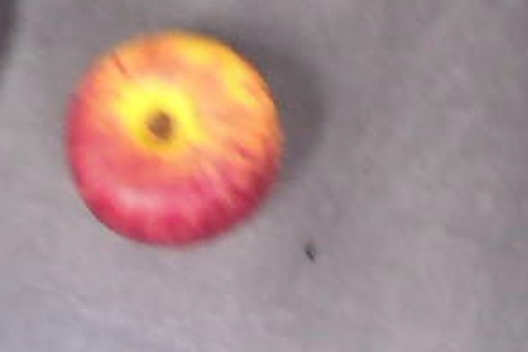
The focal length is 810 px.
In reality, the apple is 7 centimeters wide.
